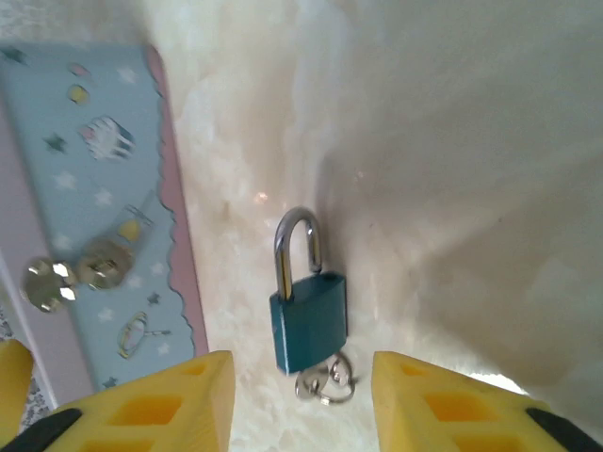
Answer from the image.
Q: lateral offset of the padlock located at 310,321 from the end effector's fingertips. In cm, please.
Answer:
Right: 0.2 cm.
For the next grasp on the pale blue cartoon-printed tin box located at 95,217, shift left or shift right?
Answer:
Left.
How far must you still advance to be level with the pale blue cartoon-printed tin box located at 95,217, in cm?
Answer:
About 6.9 cm.
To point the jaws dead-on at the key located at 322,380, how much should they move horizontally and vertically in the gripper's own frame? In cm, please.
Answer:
Right: 0.7 cm, then down: 3.8 cm.
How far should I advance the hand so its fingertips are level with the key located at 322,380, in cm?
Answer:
About 3.1 cm.
